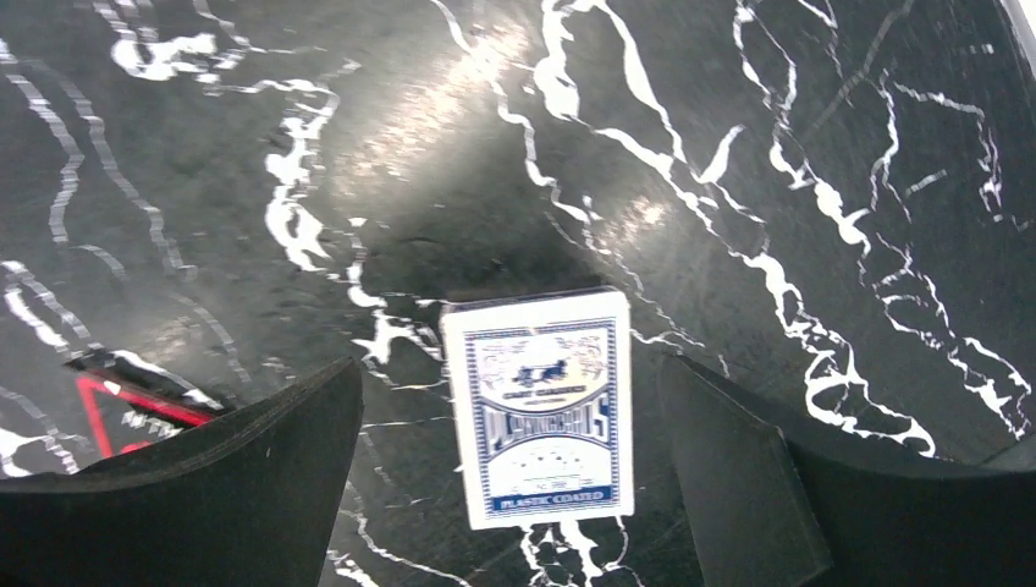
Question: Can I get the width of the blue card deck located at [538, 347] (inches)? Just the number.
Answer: 2.5

